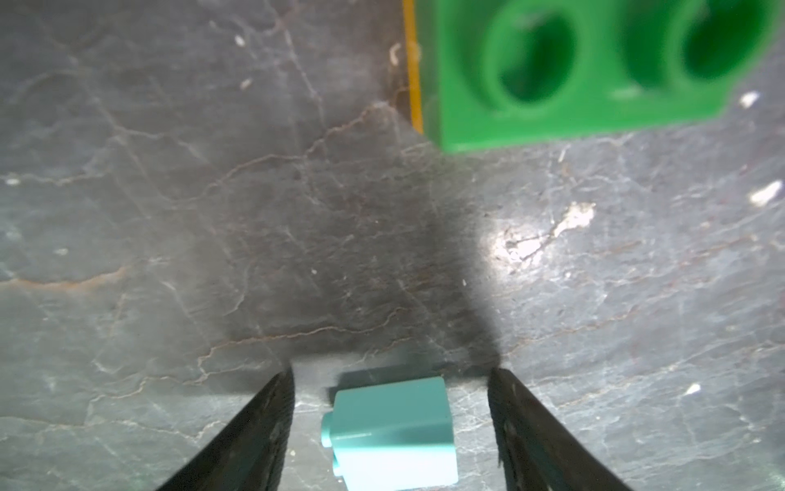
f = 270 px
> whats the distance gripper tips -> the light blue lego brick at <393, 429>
1.2 centimeters
